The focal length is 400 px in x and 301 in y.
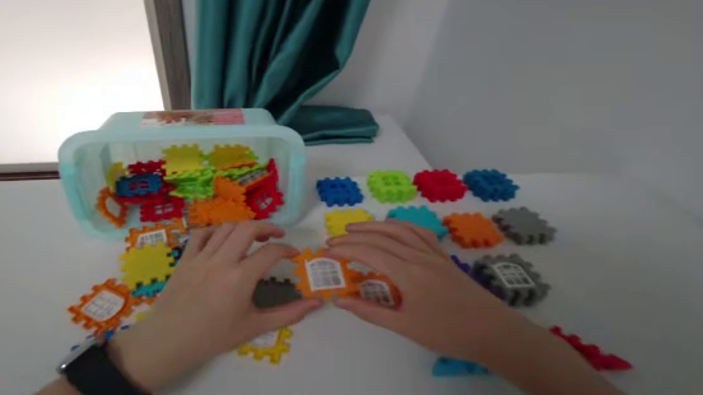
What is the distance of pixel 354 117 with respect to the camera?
3.577ft

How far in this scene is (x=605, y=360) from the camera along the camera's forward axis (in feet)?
1.469

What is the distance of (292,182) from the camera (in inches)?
17.00

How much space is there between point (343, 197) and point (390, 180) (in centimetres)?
7.2

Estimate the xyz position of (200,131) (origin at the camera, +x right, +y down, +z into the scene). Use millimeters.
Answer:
(-156, -86, 388)

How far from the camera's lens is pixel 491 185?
0.600m

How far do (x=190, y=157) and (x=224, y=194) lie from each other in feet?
0.246

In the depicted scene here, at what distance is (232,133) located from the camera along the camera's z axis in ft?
1.291

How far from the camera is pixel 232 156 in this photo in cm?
50.6

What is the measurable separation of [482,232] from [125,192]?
1.383 ft

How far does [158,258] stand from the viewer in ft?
1.360

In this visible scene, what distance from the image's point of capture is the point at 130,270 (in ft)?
1.302

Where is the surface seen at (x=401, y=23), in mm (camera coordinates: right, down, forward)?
(143, -602, 991)

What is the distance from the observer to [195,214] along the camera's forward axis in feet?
1.504

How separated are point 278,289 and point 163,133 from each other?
0.788ft

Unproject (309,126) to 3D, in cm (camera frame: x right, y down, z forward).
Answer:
(-11.3, -25.4, 109.2)
